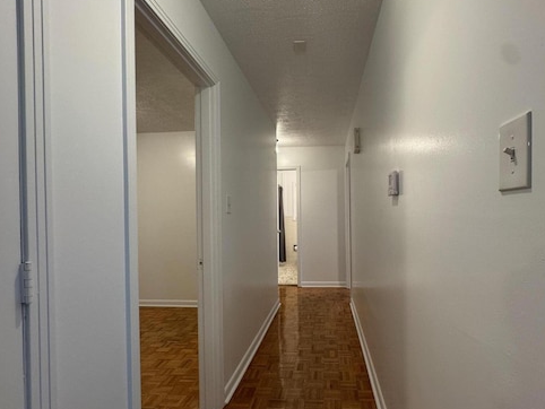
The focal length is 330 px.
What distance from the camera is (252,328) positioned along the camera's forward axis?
2.85 m

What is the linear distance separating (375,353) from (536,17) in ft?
6.62

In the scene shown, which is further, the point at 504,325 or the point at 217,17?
the point at 217,17

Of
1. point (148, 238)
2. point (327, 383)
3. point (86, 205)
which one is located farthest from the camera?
point (148, 238)

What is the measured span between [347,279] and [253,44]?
12.5 ft

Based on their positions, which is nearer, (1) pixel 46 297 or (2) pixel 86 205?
(1) pixel 46 297

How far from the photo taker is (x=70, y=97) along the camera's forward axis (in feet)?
3.18

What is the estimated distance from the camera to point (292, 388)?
2.17 metres

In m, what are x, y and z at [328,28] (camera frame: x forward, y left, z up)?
(2.07, -0.35, 1.07)

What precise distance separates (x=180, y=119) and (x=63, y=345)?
3.57m

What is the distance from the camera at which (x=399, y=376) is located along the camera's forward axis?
4.53 ft

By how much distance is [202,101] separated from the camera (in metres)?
2.04

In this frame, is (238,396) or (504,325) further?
(238,396)

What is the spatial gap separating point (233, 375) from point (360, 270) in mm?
1494

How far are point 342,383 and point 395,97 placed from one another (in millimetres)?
1847

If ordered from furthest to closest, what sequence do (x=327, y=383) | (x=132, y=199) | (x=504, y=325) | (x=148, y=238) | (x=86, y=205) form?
(x=148, y=238)
(x=327, y=383)
(x=132, y=199)
(x=86, y=205)
(x=504, y=325)

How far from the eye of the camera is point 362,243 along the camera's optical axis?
113 inches

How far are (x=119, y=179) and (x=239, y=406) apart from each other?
1.59m

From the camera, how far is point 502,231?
59 cm

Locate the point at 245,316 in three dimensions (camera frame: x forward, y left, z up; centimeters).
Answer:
(263, 20, -89)

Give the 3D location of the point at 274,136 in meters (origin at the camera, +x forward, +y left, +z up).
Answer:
(4.11, -0.04, 0.82)

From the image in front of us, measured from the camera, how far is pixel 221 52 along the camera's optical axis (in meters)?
2.20

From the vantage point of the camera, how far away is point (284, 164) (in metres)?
5.46
